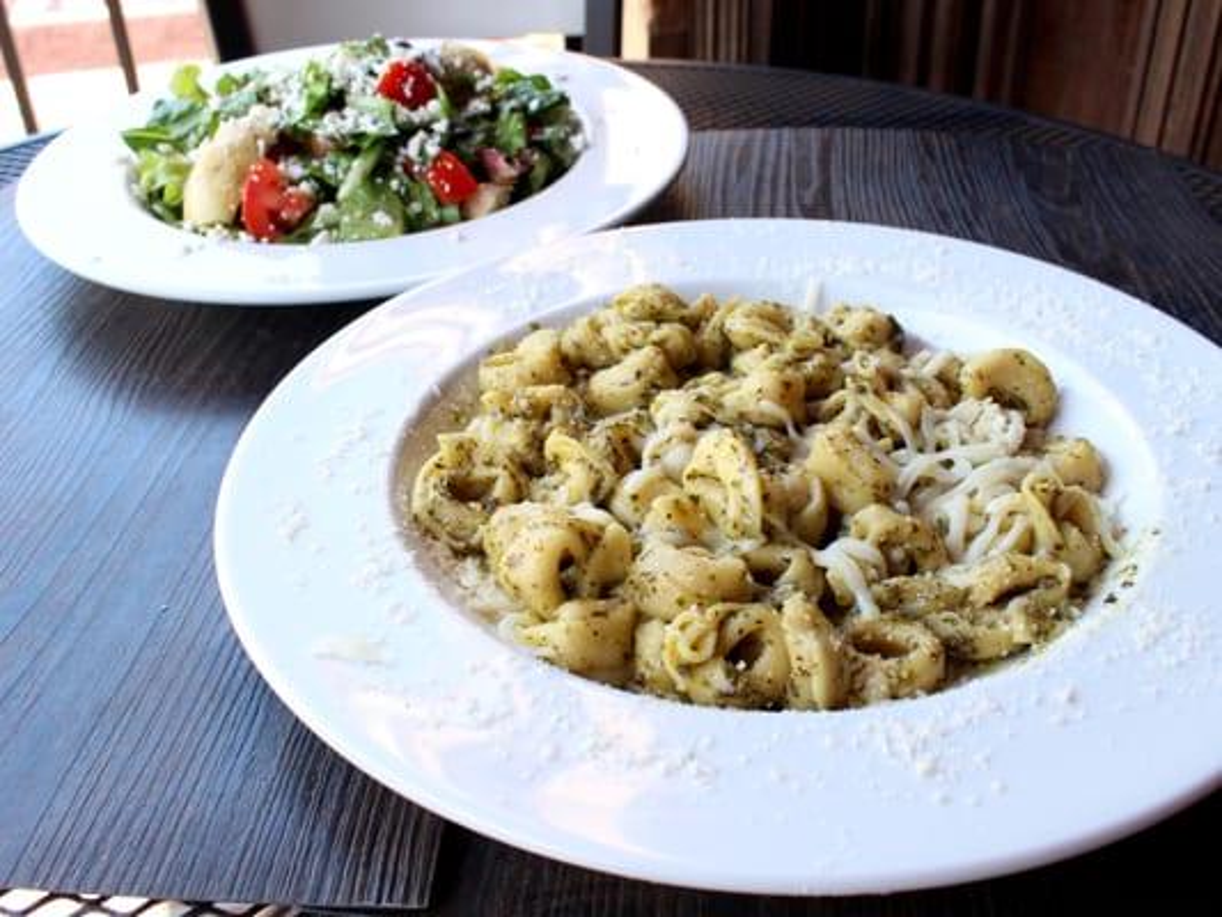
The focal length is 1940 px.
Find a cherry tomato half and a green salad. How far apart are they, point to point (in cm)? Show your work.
Cherry tomato half: at (271, 202), depth: about 73.7 cm
Green salad: at (354, 143), depth: about 76.3 cm
Offset across the image: about 3.9 cm
Depth offset = 76.3 - 73.7 = 2.6 cm
Distance = sqrt(offset across the image^2 + depth offset^2) = sqrt(3.9^2 + 2.6^2) = 4.7 cm
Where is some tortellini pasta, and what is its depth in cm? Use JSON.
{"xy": [764, 505], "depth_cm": 55.7}
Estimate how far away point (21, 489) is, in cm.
60.9
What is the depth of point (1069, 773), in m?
0.481
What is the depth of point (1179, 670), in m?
0.502
